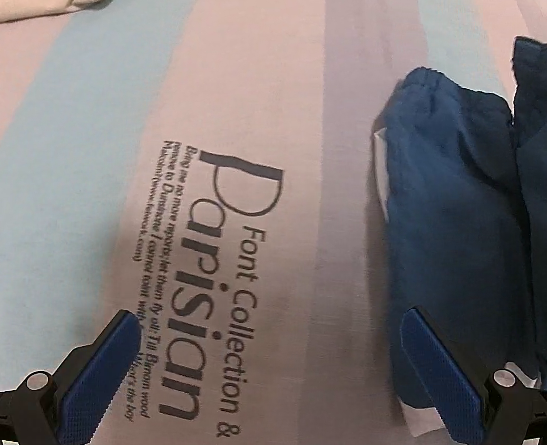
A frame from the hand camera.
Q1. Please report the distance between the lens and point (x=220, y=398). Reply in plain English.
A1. Looking through the camera, point (x=220, y=398) is about 17.8 centimeters away.

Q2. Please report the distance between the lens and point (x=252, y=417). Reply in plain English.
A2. Looking through the camera, point (x=252, y=417) is about 17.8 centimeters away.

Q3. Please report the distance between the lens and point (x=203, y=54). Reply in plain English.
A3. Looking through the camera, point (x=203, y=54) is about 25.4 centimeters away.

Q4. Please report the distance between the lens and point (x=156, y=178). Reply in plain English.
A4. Looking through the camera, point (x=156, y=178) is about 21.7 centimeters away.

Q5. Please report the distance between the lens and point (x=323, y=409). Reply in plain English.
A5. Looking through the camera, point (x=323, y=409) is about 18.6 centimeters away.

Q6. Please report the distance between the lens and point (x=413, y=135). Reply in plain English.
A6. Looking through the camera, point (x=413, y=135) is about 24.7 centimeters away.

